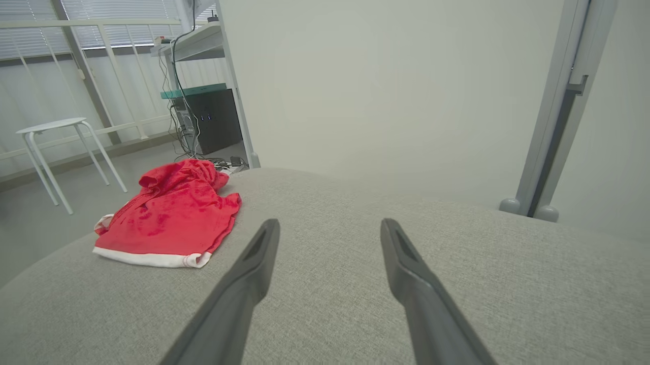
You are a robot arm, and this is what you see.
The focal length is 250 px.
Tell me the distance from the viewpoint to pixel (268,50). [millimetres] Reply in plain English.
That's 824 millimetres.
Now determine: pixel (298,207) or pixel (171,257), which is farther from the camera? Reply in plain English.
That's pixel (298,207).
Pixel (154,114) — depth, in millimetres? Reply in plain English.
The depth is 2405 millimetres.
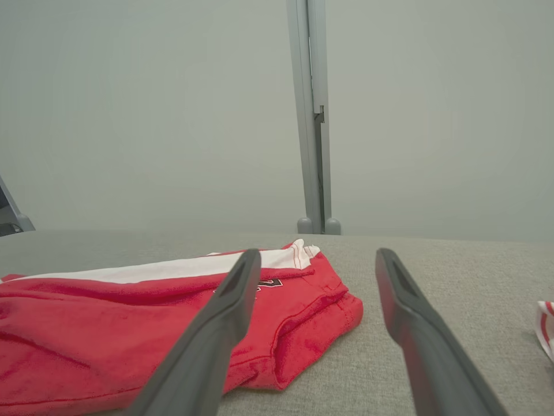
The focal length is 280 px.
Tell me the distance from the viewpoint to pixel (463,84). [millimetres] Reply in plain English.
That's 508 millimetres.
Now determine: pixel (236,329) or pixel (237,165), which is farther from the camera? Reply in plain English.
That's pixel (237,165).
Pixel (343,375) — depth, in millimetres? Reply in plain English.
The depth is 177 millimetres.
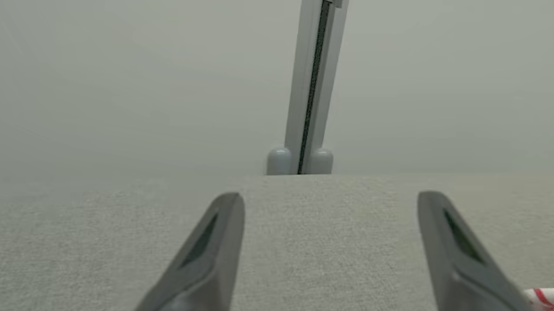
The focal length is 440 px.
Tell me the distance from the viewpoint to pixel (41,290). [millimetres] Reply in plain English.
That's 243 millimetres.
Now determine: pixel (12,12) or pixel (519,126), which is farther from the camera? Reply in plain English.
That's pixel (519,126).
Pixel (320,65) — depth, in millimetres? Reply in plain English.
The depth is 684 millimetres.
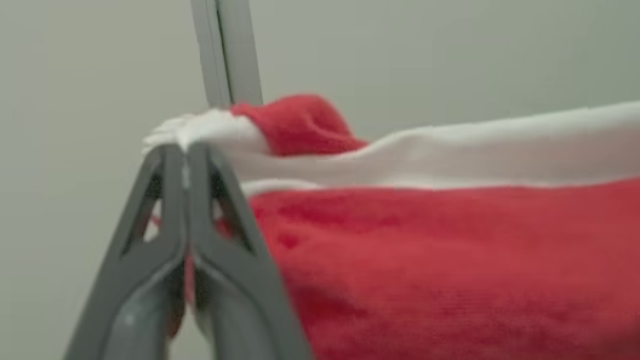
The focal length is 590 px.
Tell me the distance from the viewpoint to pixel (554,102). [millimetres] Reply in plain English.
That's 923 millimetres.
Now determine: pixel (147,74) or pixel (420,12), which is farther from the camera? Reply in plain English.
That's pixel (420,12).
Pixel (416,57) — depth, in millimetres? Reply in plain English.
The depth is 820 millimetres.
